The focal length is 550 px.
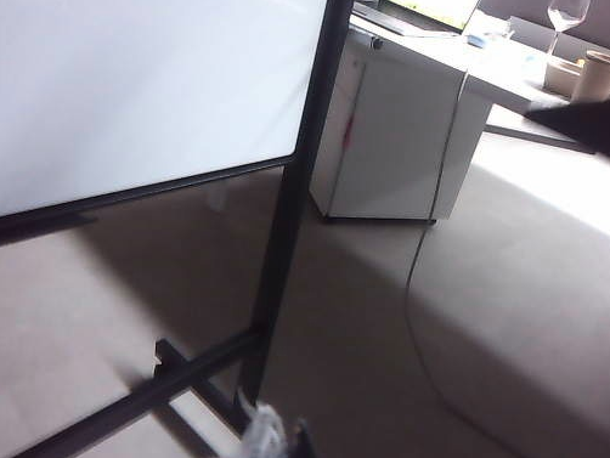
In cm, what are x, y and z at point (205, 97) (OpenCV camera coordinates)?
(-10.7, -14.2, 60.2)

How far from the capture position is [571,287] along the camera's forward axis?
6.312 ft

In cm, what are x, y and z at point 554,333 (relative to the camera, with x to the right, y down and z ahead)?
(77.1, 32.3, 167.3)

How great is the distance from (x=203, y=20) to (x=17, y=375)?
3.176 ft

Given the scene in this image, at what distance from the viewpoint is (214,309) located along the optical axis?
1483mm

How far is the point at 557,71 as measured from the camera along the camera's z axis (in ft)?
3.56

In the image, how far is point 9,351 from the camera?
4.106ft

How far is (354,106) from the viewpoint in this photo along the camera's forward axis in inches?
67.67

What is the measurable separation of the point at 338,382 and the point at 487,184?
5.234ft

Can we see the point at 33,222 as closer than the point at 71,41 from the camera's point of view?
No

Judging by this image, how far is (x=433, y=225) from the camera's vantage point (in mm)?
2112

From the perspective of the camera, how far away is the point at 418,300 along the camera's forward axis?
5.489 ft

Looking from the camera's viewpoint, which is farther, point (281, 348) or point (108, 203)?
point (281, 348)

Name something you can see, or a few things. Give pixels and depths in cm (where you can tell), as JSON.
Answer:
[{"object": "wine glass", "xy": [570, 1]}, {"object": "cup", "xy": [600, 74], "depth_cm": 96.5}]

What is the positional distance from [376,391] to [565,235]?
1383 millimetres

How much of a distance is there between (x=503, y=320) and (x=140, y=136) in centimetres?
140.9

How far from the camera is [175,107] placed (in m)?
0.58

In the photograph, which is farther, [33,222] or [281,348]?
[281,348]
